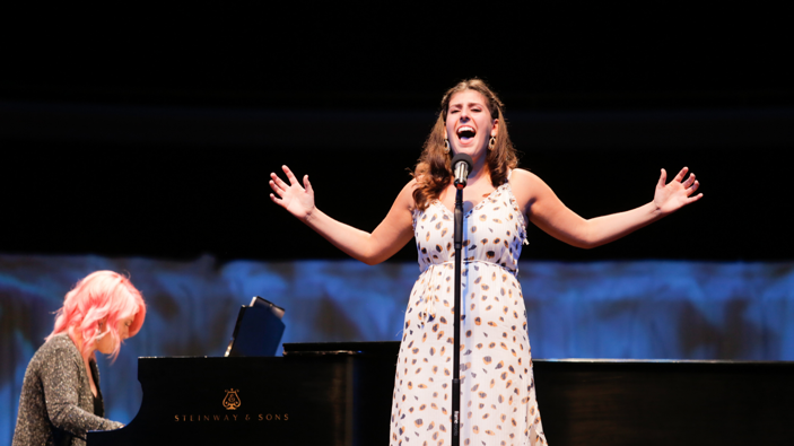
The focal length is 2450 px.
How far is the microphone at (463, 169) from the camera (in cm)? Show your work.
Opposite edges: (461, 153), (461, 189)
Actual size parallel to the image plane ≈ 12.3 cm
Size in pixels = 189 − 153 = 36 px
Depth = focal length × actual size ÷ size in pixels = 2450 × 12.3 ÷ 36 = 837.1 cm
